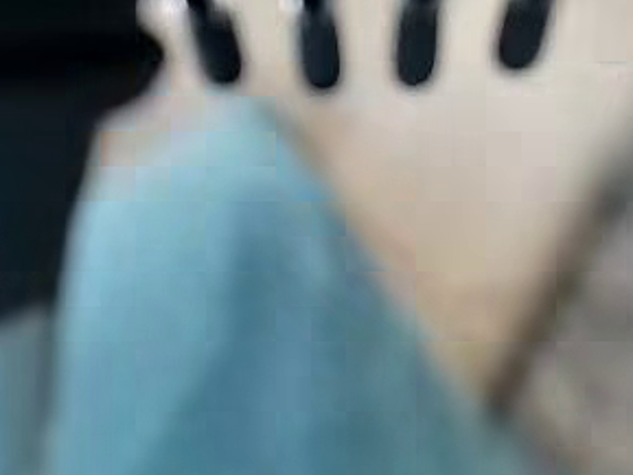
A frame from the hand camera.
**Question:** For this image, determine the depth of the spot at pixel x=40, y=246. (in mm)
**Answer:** Roughly 80 millimeters

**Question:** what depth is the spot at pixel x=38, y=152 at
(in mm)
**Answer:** Roughly 72 millimeters

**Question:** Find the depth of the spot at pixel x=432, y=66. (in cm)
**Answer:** Roughly 15.7 centimeters

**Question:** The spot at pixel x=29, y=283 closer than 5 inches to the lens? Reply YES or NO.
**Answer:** YES

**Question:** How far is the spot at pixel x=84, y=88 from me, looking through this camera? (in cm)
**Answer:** Roughly 7.0 centimeters

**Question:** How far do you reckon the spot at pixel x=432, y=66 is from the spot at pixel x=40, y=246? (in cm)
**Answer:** Roughly 10.4 centimeters

